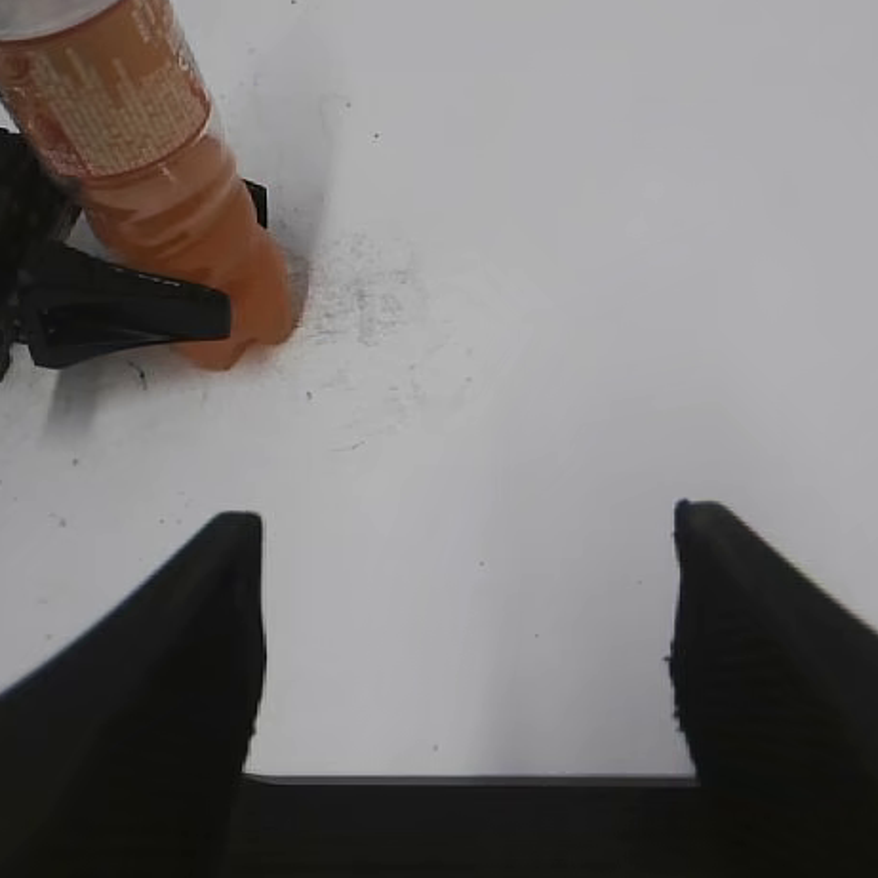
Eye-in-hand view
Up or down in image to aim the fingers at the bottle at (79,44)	up
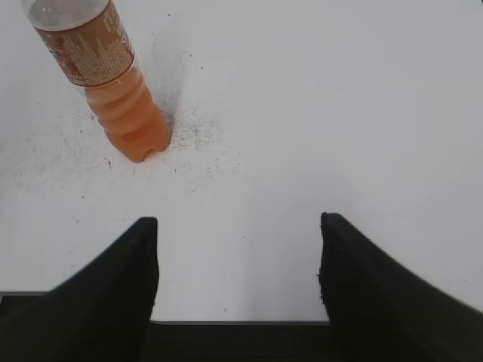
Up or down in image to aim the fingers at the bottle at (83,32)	up
